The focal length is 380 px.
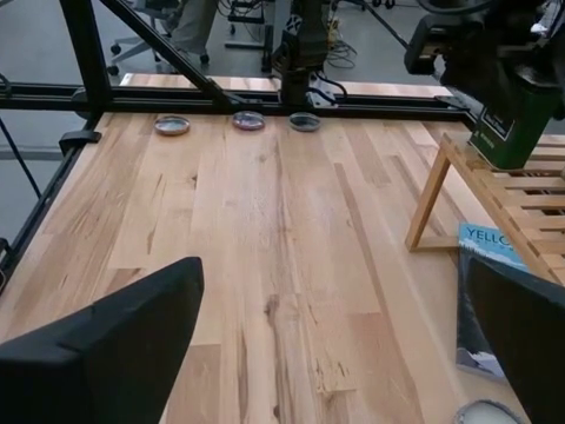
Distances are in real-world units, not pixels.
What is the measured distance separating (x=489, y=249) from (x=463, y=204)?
116 millimetres

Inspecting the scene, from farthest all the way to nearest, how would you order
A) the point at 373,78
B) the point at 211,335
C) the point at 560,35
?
1. the point at 373,78
2. the point at 211,335
3. the point at 560,35

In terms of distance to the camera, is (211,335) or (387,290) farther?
(387,290)

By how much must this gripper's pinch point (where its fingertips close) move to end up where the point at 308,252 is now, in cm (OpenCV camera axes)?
(1.8, 3.3, 37.8)

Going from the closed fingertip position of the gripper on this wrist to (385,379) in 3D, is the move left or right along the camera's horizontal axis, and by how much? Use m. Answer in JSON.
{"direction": "right", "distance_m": 0.084}

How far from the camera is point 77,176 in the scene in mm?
575

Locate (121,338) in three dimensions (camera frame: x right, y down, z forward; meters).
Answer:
(-0.029, 0.023, 0.070)

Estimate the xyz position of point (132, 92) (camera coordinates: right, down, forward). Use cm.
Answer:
(-29.0, -23.2, 75.7)

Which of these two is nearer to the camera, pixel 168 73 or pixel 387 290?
pixel 387 290

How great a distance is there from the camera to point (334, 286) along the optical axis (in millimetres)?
447

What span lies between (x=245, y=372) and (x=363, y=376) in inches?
4.46

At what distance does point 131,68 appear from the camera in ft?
8.71

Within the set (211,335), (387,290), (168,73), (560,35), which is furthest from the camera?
(168,73)

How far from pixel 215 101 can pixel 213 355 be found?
0.50m

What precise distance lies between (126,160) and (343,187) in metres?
0.34

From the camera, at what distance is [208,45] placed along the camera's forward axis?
3084 mm

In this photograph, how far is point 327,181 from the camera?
1.980ft

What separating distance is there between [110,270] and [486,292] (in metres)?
0.43

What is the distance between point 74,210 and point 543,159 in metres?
0.56

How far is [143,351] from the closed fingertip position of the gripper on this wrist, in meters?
0.06

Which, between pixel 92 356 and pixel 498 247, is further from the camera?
pixel 498 247

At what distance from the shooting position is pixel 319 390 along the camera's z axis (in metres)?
0.36

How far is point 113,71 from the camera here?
2605 millimetres

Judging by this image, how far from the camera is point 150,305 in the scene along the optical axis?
3.12 inches

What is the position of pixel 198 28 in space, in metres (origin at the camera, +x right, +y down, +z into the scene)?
(-0.535, -1.173, 2.473)

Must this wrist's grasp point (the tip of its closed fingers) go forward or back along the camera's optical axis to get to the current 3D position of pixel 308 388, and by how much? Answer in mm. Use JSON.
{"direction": "forward", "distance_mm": 249}

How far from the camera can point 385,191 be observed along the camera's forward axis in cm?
59.4
